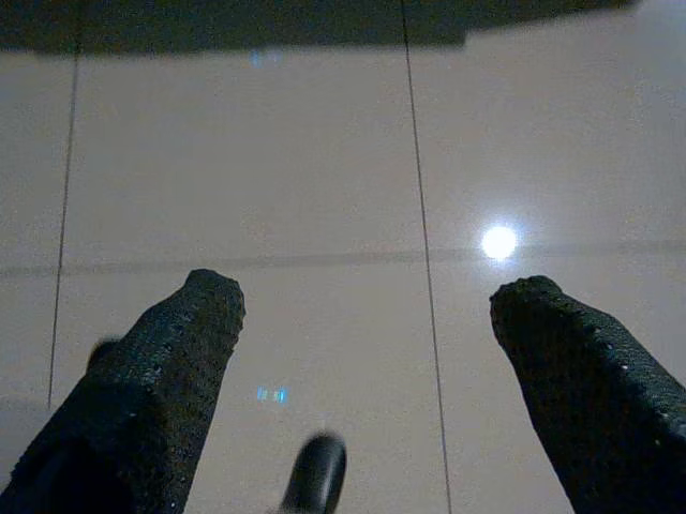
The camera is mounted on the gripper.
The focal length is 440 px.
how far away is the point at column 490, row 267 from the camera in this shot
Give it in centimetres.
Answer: 68.6 centimetres
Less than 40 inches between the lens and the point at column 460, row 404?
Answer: Yes
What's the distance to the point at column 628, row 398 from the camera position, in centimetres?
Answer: 6.1 centimetres
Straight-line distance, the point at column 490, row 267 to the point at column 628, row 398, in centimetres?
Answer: 65.6 centimetres
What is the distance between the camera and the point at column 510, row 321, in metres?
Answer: 0.096 metres
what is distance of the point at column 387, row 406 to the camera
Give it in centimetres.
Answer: 62.2 centimetres
